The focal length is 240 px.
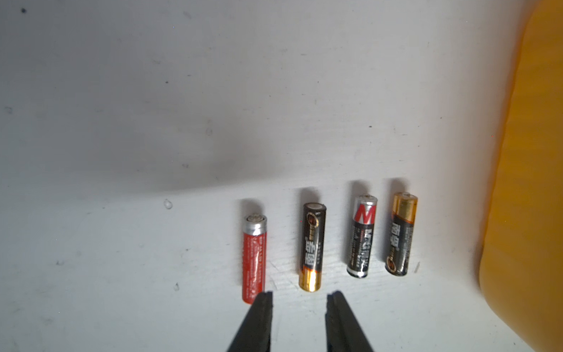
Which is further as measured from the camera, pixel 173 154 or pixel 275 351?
pixel 275 351

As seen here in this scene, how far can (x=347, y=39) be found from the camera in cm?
13.1

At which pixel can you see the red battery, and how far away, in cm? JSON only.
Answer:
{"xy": [254, 256], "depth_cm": 14.0}

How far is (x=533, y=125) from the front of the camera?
12.5 cm

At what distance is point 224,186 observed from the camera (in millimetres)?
142

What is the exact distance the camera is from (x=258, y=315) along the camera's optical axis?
8.2 centimetres

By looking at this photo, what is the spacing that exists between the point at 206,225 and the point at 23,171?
9.3 centimetres

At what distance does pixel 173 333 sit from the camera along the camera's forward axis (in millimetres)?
158

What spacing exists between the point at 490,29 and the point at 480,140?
0.211 feet

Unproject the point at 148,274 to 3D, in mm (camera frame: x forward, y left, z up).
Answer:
(149, 76, -53)

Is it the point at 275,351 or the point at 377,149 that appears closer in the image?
the point at 377,149

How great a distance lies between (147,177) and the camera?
5.42 inches

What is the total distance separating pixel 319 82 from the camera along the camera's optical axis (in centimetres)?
13.4

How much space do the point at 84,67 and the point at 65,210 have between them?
0.231ft

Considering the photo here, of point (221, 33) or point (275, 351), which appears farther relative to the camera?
point (275, 351)

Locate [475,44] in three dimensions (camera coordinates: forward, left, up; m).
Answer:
(0.136, -0.121, 0.077)

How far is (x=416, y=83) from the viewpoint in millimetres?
138

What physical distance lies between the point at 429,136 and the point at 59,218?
217 millimetres
